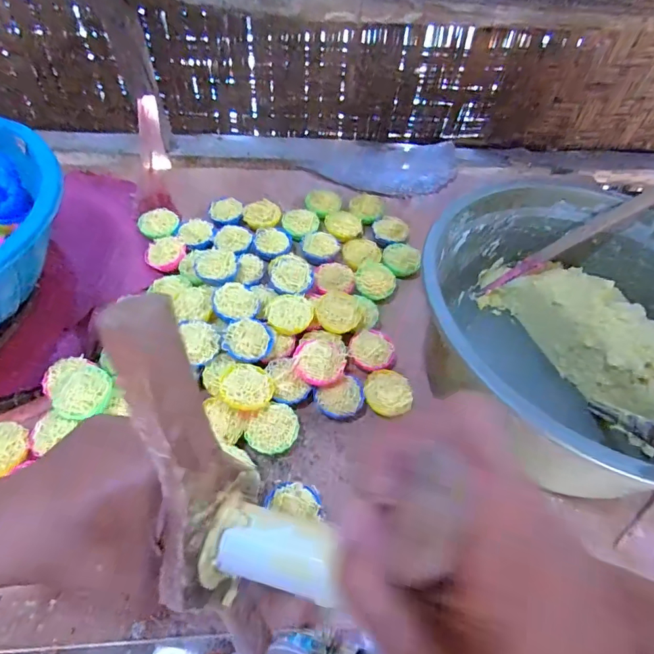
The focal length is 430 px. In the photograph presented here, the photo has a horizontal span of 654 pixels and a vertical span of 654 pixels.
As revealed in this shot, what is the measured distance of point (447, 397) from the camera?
1.699 feet

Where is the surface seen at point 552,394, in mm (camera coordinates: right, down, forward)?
(317, 95, 602)

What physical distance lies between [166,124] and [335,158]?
358mm

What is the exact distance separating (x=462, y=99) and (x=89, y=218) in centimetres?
72.8

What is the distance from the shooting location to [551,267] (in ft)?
2.10

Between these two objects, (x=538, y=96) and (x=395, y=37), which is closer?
(x=395, y=37)

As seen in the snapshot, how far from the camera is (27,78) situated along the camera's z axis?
81.2cm

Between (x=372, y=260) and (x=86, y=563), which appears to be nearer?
(x=86, y=563)

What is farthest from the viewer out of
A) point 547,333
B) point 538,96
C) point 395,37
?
point 538,96

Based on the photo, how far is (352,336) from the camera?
575 mm

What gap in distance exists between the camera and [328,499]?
19.22 inches

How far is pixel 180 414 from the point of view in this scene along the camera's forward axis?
17.1 cm

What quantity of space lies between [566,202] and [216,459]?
59.1 cm

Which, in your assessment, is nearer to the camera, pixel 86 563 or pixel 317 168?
pixel 86 563

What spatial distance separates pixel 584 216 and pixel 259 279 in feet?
1.52

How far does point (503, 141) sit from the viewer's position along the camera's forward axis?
0.93m

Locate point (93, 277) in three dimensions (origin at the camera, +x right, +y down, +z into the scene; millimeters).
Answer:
(-319, -67, 585)

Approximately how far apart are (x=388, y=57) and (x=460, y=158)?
24.9 centimetres

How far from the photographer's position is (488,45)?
0.78m

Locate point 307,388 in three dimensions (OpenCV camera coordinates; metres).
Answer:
(-0.023, 0.073, 0.509)

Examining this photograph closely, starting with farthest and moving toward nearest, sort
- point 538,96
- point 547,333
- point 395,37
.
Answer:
1. point 538,96
2. point 395,37
3. point 547,333

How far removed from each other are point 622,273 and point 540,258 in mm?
110

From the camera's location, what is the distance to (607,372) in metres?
0.54
